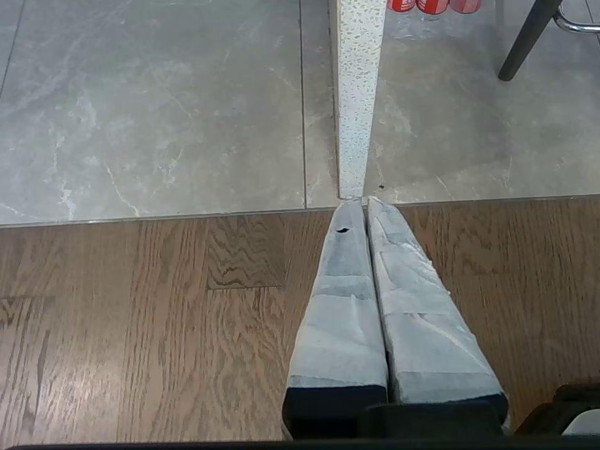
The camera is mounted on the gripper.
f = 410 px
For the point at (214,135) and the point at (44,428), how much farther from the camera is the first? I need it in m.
By about 0.150m.
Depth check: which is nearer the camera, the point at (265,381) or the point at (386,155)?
Closer: the point at (265,381)
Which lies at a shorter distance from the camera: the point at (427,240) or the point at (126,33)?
Looks like the point at (427,240).
